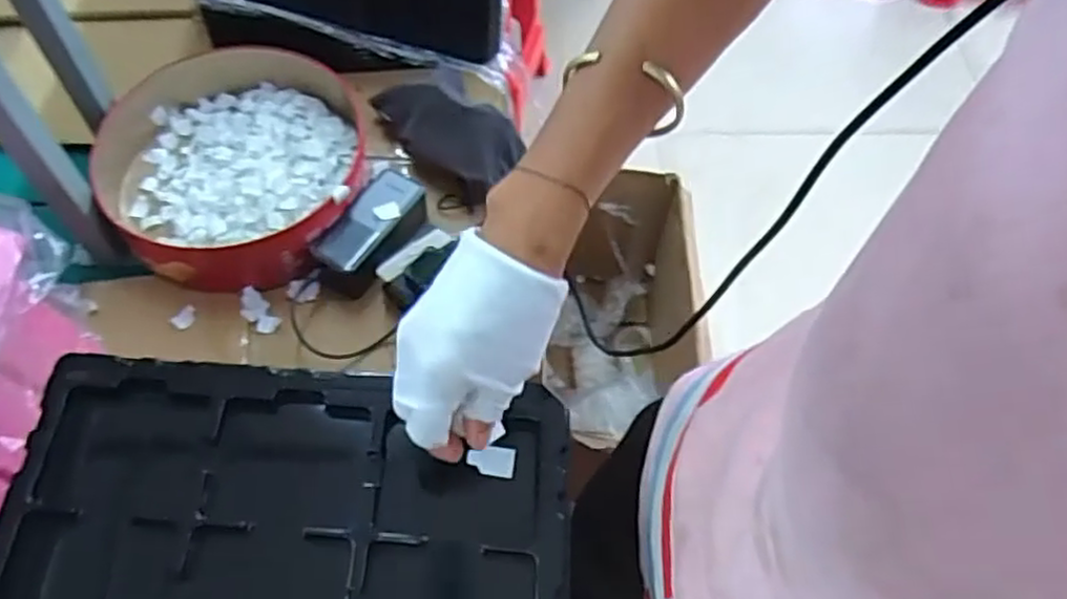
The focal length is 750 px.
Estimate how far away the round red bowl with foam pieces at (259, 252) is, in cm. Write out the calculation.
Endpoints: (90, 170), (367, 170)
Actual size ≈ 29.5 cm
Size in pixels = 367 - 90 = 277 px
Depth = focal length · actual size / size in pixels = 750 · 29.5 / 277 = 79.9 cm
